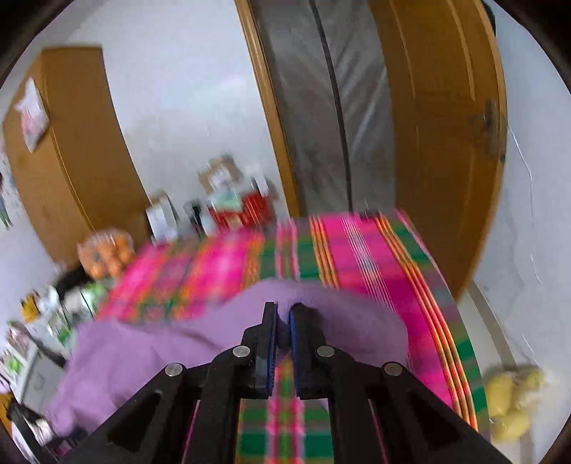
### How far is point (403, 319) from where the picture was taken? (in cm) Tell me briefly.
26.9 centimeters from the camera.

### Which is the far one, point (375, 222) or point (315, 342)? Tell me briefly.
My answer is point (375, 222).

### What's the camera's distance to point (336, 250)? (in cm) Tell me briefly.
I'd estimate 41.8 centimeters.

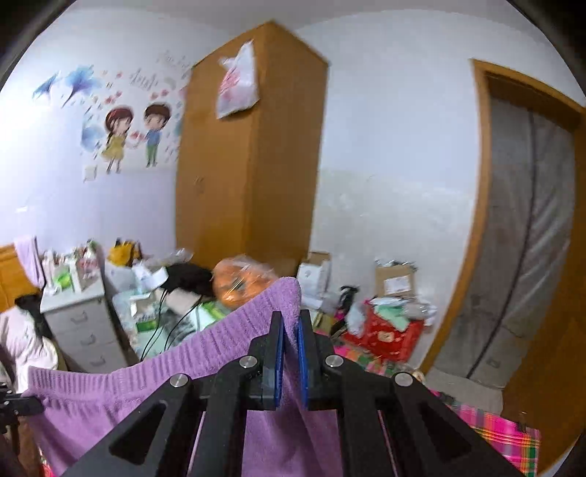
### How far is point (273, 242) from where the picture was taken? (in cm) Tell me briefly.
119.8 centimeters from the camera.

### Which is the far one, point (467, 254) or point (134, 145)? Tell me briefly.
My answer is point (134, 145).

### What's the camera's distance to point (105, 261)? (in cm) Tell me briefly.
I'd estimate 103.2 centimeters.

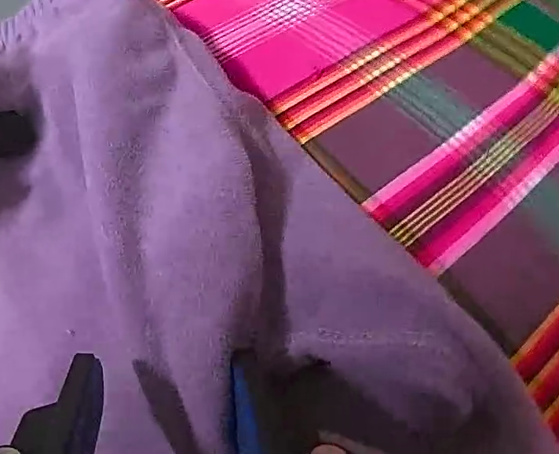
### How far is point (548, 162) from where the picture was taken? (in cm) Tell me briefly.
18.0 centimeters from the camera.

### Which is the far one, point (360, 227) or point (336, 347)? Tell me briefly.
My answer is point (360, 227).

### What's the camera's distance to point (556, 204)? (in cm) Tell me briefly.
I'd estimate 16.9 centimeters.

